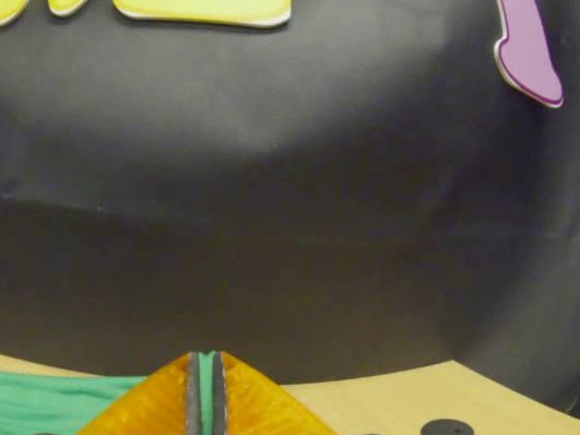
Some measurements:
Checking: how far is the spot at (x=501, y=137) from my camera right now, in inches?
approximately 11.8 in
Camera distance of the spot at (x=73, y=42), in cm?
approximately 19.3 cm
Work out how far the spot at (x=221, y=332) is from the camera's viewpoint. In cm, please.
approximately 26.0 cm
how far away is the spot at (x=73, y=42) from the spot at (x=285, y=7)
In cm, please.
approximately 17.0 cm
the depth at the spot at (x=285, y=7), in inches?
approximately 9.1 in
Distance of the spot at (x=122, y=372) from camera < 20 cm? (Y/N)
N
